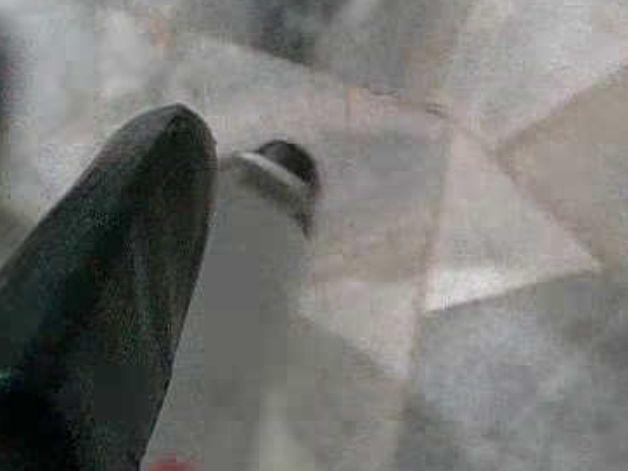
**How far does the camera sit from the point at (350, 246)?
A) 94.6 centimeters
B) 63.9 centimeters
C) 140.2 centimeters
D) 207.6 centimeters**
B)

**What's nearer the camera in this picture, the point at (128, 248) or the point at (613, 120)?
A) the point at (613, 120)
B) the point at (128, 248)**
B)

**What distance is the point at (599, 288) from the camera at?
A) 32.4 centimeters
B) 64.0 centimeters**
B)

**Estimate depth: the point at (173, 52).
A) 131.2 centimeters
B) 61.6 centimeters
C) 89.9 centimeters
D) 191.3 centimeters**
B)

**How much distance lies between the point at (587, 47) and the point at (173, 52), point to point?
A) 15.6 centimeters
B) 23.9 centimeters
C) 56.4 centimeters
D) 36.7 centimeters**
D)

